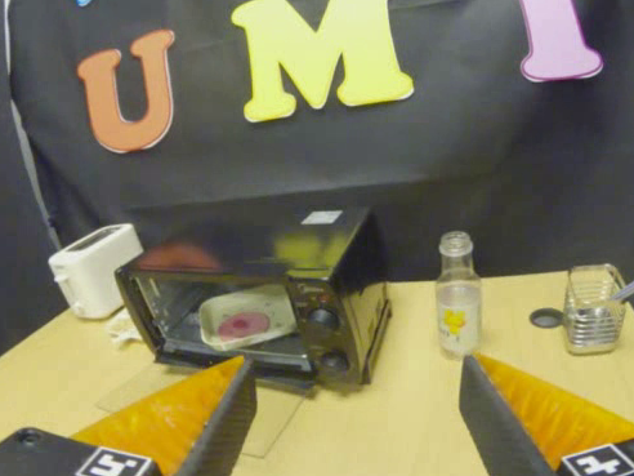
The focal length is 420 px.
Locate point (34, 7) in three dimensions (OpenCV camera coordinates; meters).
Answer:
(-0.863, -0.730, 0.804)

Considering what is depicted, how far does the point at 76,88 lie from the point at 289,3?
59.1 cm

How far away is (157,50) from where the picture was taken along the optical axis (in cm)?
76.2

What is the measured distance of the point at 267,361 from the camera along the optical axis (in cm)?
53.2

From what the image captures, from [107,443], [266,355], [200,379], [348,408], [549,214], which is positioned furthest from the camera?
[549,214]

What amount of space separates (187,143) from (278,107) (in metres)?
0.225

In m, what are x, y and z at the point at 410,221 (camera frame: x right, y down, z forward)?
(0.178, -0.035, 0.772)

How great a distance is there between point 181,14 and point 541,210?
862mm

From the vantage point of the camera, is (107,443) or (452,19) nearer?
(107,443)

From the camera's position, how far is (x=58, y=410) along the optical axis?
0.510 metres

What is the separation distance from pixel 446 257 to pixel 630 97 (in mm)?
517

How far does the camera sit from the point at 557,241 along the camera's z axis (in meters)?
0.682

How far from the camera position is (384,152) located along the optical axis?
0.742 meters

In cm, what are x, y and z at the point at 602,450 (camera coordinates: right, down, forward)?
(6.3, 5.8, 6.5)

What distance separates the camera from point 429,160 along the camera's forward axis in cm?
71.8

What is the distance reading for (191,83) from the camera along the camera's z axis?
78.9 centimetres

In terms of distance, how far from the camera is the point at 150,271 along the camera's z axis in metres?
0.529

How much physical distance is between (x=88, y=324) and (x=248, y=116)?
0.623m

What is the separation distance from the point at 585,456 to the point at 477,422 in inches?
2.09

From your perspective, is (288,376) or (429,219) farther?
(429,219)

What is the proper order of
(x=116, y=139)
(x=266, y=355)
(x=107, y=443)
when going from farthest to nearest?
(x=116, y=139) > (x=266, y=355) > (x=107, y=443)

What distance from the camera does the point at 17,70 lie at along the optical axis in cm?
89.4

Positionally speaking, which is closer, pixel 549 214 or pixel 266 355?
pixel 266 355
